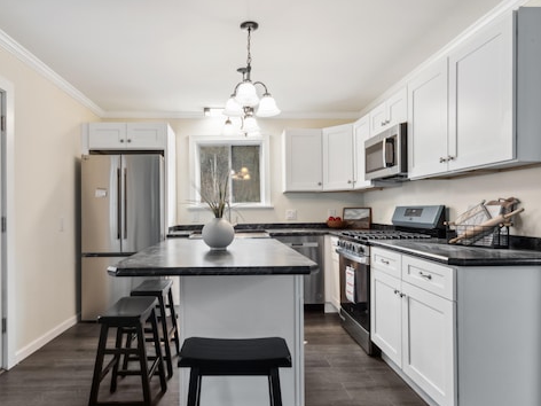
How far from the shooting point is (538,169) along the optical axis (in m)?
2.23

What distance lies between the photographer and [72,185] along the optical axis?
12.7ft

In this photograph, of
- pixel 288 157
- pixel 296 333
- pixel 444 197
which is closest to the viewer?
pixel 296 333

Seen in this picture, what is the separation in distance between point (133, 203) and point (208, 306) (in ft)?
7.97

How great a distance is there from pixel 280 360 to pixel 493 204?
1816mm

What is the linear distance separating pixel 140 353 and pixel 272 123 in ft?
11.7

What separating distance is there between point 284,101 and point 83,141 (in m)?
2.28

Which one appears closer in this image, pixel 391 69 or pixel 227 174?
pixel 391 69

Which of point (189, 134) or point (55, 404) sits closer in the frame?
point (55, 404)

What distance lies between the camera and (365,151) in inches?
158

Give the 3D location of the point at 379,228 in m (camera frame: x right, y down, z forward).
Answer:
(1.22, 0.29, 4.51)

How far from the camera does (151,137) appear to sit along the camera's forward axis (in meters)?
4.26

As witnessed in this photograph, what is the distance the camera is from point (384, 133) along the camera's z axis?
3.46 m

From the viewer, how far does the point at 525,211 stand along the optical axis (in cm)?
233

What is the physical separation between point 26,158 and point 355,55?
2.76 meters

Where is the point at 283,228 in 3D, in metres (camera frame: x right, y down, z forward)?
(0.16, 0.33, 4.98)

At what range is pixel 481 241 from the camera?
2.44 metres

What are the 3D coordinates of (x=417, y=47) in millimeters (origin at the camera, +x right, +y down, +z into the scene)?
(1121, -1192, 3153)

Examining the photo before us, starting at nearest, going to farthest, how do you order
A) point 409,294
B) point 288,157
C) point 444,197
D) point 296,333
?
point 296,333 < point 409,294 < point 444,197 < point 288,157

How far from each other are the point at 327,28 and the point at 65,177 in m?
2.76

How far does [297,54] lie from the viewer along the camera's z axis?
3.18 meters

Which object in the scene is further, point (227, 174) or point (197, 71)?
point (227, 174)

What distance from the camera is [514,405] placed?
1940 millimetres
